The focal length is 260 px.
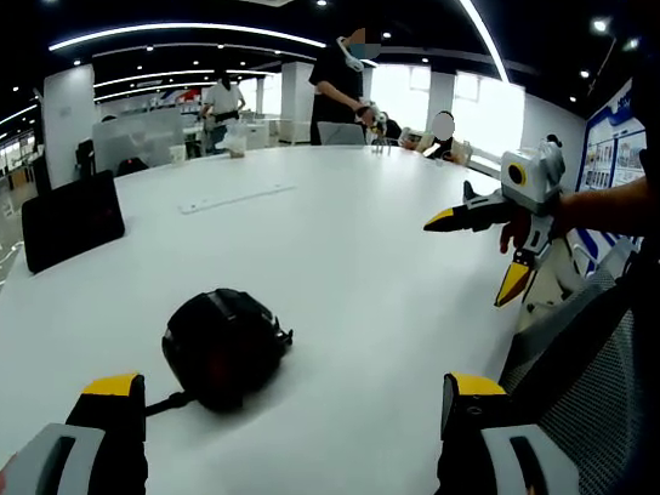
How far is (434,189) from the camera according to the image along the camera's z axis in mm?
873

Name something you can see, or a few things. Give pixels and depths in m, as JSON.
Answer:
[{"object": "tape measure", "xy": [223, 346], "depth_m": 0.144}]

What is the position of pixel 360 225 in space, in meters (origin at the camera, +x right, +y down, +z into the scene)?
(0.062, -0.045, 0.507)

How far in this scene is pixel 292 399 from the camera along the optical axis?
7.52 inches

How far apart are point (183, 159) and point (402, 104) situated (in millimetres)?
5584

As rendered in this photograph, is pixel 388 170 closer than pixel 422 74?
Yes

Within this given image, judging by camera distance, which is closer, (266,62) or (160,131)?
(160,131)

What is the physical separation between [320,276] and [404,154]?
1.521 m

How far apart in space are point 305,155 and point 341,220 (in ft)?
2.373

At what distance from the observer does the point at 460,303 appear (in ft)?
1.067

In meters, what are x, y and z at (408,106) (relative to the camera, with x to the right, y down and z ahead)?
(1.835, -3.160, 4.944)

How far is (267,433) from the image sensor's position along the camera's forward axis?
160mm

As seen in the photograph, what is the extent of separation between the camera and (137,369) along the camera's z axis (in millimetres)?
176

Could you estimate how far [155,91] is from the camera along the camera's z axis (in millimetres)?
4436

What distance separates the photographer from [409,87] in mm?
4745

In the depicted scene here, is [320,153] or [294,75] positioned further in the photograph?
[294,75]

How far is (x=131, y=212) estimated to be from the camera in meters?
0.465

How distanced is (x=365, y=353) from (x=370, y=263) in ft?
0.551
